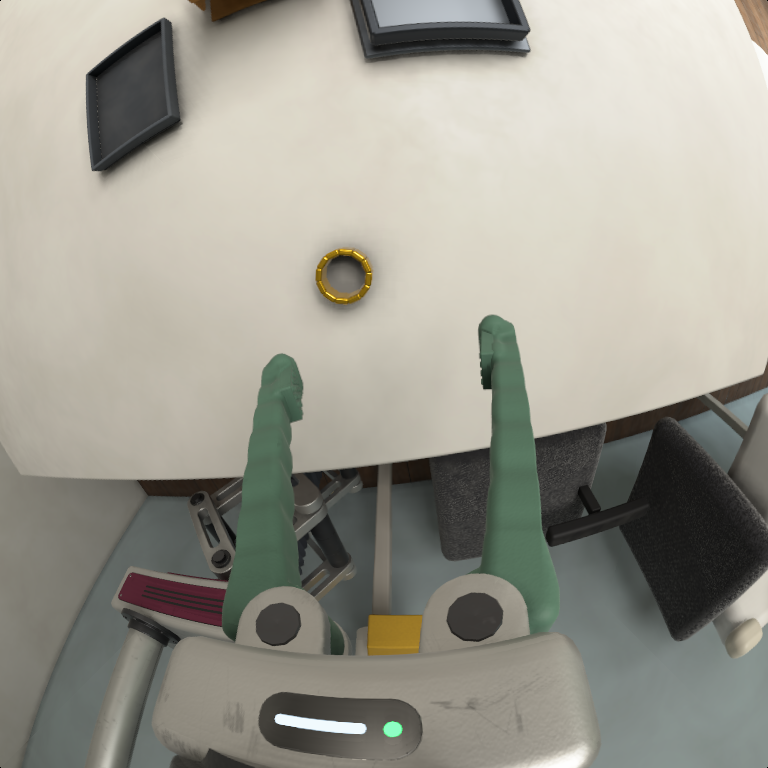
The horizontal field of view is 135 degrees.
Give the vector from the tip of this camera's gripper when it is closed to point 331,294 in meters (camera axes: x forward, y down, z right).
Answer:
(0.107, -0.063, -0.048)

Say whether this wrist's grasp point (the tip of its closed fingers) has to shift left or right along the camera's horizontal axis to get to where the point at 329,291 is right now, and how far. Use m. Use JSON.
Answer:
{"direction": "left", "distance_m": 0.051}

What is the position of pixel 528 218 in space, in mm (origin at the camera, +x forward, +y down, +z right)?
(262, -157, 137)

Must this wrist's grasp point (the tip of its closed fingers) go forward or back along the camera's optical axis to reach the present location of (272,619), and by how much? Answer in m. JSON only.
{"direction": "back", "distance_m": 0.126}

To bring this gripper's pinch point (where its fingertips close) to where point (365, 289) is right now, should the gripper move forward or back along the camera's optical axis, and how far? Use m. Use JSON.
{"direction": "forward", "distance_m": 0.104}

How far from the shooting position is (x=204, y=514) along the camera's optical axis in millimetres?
517

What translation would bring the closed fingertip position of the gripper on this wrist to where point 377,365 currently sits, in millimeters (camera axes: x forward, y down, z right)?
(165, -3, -8)

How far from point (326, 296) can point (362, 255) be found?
0.048 m

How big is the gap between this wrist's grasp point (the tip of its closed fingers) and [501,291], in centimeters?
18.5

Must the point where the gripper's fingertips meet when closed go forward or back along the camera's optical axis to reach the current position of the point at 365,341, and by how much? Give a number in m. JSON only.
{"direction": "forward", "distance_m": 0.153}

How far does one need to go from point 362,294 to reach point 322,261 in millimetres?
46

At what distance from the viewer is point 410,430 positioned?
1.235ft

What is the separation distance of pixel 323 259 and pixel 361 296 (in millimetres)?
47

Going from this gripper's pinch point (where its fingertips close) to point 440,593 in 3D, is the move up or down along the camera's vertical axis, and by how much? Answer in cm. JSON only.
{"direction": "down", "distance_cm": 5.3}

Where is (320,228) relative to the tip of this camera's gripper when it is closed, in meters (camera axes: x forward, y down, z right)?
(0.101, -0.127, -0.060)

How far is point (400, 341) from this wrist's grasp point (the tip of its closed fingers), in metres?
0.156

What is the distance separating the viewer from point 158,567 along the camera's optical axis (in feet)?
3.783

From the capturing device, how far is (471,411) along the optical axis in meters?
0.363

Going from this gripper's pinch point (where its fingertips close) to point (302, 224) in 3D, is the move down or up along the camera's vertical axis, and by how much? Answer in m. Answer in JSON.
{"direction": "up", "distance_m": 0.131}

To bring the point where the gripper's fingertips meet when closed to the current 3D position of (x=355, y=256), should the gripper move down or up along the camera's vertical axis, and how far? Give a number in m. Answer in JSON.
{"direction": "up", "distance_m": 0.092}
